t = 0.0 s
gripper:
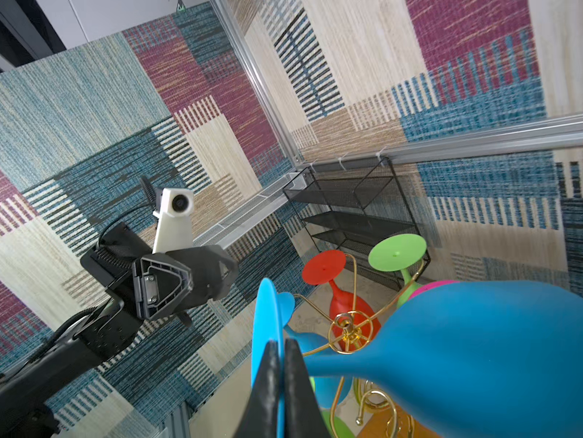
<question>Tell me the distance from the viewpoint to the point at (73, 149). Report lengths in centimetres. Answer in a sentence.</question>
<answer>Judging by eye, the point at (73, 149) is 59.3 cm from the camera.</answer>
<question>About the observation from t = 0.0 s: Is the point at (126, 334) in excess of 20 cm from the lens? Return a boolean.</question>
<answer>true</answer>
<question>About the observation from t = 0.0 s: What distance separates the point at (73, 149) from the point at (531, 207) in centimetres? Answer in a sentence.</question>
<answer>Going straight from the point at (73, 149) to the point at (531, 207) covers 98.6 cm.</answer>
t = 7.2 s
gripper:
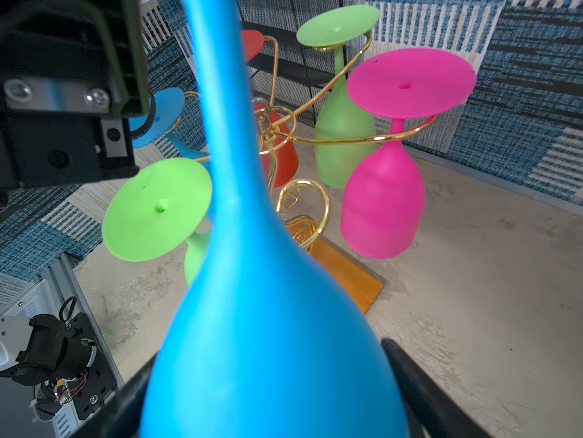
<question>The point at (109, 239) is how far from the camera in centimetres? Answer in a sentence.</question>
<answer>The point at (109, 239) sits 14.6 cm from the camera.</answer>
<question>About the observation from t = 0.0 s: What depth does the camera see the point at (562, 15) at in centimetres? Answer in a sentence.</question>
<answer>The z-distance from the camera to the point at (562, 15) is 29.9 cm.</answer>
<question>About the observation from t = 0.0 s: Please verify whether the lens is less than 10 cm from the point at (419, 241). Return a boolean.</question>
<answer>false</answer>
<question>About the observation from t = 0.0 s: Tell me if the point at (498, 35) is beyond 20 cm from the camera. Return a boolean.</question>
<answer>true</answer>
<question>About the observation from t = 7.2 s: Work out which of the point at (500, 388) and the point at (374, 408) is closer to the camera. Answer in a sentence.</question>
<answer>Between the point at (374, 408) and the point at (500, 388), the nearer to the camera turns out to be the point at (374, 408).</answer>
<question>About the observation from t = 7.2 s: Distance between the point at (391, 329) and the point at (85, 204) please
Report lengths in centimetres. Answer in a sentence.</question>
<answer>The 3D distance between the point at (391, 329) and the point at (85, 204) comes to 78.5 cm.</answer>
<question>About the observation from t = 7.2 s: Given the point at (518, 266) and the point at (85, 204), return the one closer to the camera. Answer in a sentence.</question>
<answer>Comparing how far the point at (518, 266) and the point at (85, 204) are from the camera, the nearer is the point at (518, 266).</answer>
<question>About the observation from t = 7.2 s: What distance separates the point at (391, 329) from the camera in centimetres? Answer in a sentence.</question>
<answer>The picture puts the point at (391, 329) at a depth of 40.1 cm.</answer>
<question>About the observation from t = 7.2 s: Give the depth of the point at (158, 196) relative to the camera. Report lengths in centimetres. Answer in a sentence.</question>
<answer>The estimated depth of the point at (158, 196) from the camera is 16.6 cm.</answer>
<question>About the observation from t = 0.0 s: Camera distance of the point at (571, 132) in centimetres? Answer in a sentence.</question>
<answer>The distance between the lens and the point at (571, 132) is 31.9 cm.</answer>
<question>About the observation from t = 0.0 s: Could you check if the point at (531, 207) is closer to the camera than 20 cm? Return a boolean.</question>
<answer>false</answer>
